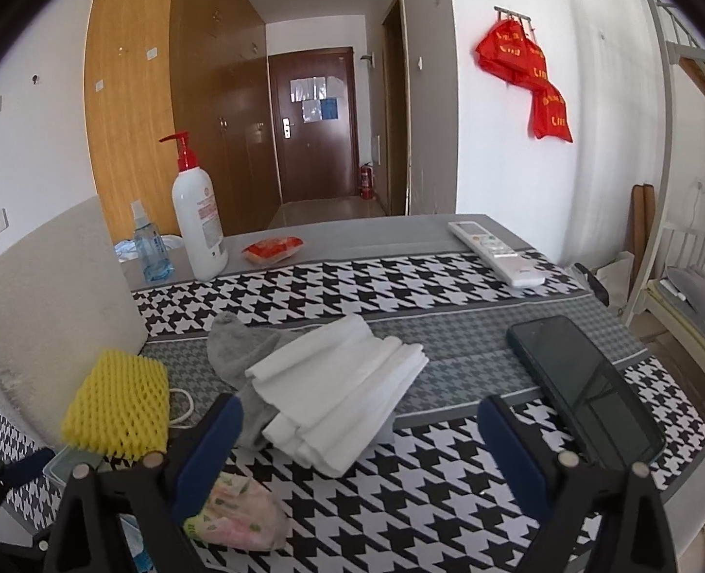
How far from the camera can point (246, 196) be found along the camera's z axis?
7.390 ft

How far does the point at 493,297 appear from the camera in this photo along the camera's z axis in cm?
28.5

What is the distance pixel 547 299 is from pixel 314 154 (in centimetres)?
368.4

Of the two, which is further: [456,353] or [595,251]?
[595,251]

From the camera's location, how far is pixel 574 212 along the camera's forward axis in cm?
129.0

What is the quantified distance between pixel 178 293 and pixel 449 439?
0.351 meters

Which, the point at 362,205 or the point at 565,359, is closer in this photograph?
the point at 565,359

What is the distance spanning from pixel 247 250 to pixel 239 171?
6.634 ft

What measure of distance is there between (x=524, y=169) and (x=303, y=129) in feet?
9.523

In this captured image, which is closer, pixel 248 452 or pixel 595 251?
pixel 248 452

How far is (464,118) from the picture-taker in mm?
1065

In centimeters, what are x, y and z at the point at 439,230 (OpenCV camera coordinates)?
(13.7, -9.0, 45.3)

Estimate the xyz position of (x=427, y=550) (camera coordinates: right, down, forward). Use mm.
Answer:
(36, 127, 98)

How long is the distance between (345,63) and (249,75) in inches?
52.89

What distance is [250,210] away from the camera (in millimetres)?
2348

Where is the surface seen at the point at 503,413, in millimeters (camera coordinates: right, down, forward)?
(51, 42, 84)

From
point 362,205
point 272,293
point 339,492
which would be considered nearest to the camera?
point 339,492

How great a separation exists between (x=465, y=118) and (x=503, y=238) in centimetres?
94.5

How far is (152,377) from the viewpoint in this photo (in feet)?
0.604

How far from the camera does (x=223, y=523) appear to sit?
0.304 feet

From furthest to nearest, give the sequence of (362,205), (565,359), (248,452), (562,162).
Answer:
(362,205), (562,162), (565,359), (248,452)

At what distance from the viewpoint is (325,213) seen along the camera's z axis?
3190 millimetres

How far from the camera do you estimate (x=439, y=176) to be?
1428 mm
